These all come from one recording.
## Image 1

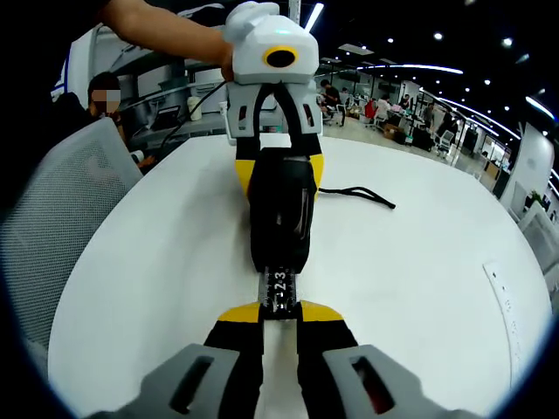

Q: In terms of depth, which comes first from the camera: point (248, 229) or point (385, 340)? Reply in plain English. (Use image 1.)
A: Comparing point (248, 229) and point (385, 340), the smaller distance from the camera belongs to point (385, 340).
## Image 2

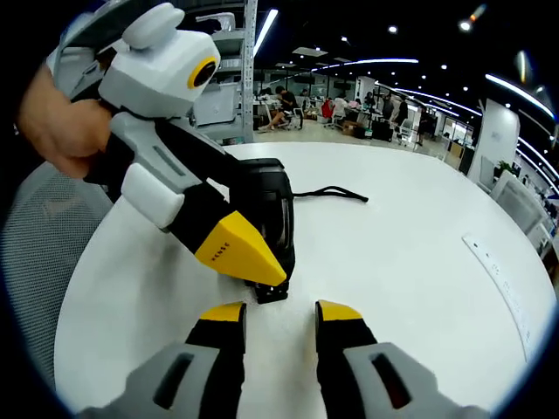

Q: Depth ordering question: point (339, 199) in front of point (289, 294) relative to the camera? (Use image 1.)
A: No
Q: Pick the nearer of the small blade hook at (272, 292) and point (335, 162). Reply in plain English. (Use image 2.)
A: Of the small blade hook at (272, 292) and point (335, 162), the one in front from the camera's view is the small blade hook at (272, 292).
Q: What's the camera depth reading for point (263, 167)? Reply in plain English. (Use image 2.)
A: The camera depth at point (263, 167) is 12.7 cm.
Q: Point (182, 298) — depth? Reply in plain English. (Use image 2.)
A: The range from the camera to point (182, 298) is 12.6 cm.
